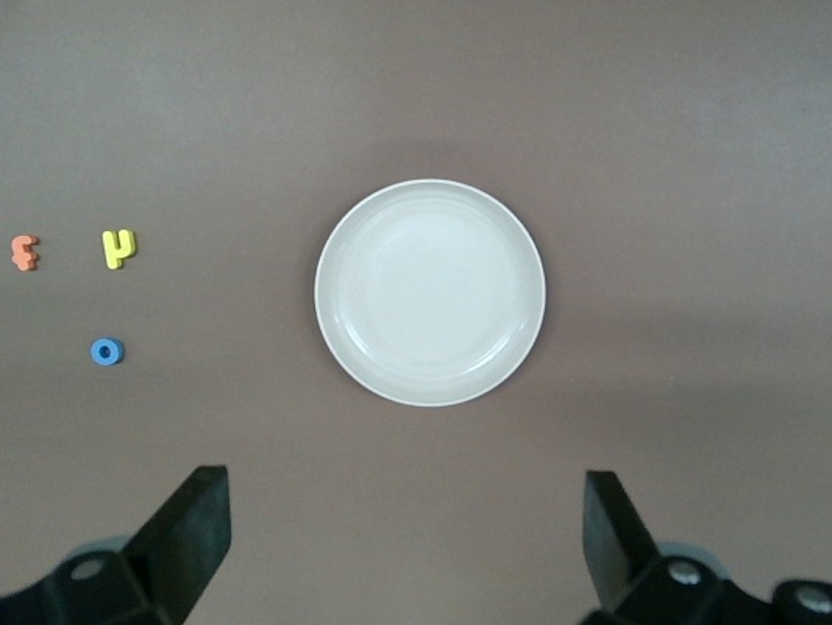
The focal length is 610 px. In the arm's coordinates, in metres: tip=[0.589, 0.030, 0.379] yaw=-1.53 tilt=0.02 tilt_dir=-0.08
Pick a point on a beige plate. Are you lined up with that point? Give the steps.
Beige plate: pixel (430, 292)
Spot straight below the gripper: (435, 288)
Offset right in the image ≈ -0.005 m
Offset up in the image ≈ -0.005 m
Image right, in the arm's axes = (cos(yaw), sin(yaw)) = (cos(-1.53), sin(-1.53)) = (0.041, -0.999)
Image up, in the arm's axes = (-sin(yaw), cos(yaw)) = (0.999, 0.041)
Move = offset right × image right + offset up × image up = -0.005 × (0.041, -0.999) + (-0.005) × (0.999, 0.041) = (-0.005, 0.005) m
Goal = tip + move = (0.589, 0.030) + (-0.005, 0.005) = (0.584, 0.035) m
Distance to move = √((-0.005)² + 0.005²) = 0.007 m
Lined up (within 0.02 m)? 0.007 < 0.02, so yes
